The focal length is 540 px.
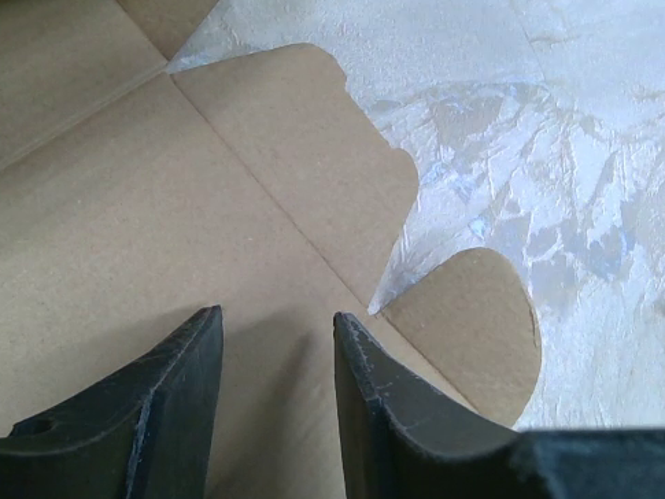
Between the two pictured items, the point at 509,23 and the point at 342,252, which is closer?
the point at 342,252

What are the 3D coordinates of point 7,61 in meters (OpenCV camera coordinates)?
(-0.088, -0.051, 0.138)

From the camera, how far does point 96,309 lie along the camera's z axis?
0.137 meters

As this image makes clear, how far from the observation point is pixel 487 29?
0.232m

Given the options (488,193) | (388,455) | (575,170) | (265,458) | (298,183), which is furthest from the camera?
(575,170)

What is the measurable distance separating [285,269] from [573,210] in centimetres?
13.7

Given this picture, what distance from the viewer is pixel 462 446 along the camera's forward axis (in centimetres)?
6.6

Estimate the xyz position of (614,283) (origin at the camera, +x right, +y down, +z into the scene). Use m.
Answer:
(0.121, 0.014, 0.234)

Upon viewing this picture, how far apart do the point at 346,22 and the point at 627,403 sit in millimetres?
187

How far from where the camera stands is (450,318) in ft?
0.602

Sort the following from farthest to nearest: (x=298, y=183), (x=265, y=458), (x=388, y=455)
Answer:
(x=298, y=183) → (x=265, y=458) → (x=388, y=455)

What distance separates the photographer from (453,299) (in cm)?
18.5

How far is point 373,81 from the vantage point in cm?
19.7

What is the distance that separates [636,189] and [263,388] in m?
0.203

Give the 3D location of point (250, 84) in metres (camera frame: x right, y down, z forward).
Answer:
(-0.027, -0.054, 0.172)

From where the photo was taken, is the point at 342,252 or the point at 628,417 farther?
the point at 628,417

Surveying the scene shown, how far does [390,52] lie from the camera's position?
20.4 centimetres

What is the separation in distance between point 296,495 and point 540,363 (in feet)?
0.318

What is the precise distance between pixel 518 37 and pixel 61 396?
9.01 inches

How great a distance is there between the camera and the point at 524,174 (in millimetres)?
223

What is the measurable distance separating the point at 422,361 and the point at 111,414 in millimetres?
119

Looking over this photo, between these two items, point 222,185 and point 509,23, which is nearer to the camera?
point 222,185

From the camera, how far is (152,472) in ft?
0.255
